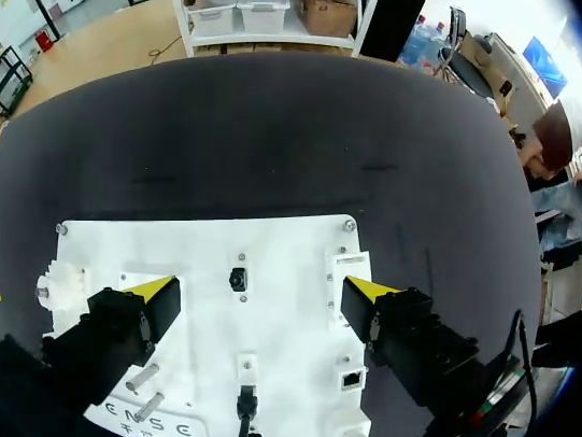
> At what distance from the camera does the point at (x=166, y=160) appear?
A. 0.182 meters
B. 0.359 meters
A
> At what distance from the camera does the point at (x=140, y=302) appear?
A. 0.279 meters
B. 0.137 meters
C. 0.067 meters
C
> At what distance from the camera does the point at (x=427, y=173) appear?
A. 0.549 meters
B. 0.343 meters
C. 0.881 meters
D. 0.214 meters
D
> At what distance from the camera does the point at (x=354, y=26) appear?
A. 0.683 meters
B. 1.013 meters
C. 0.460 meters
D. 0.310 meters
B
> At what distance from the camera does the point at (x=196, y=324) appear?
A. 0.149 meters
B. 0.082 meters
A
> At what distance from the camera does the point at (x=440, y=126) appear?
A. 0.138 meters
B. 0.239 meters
B
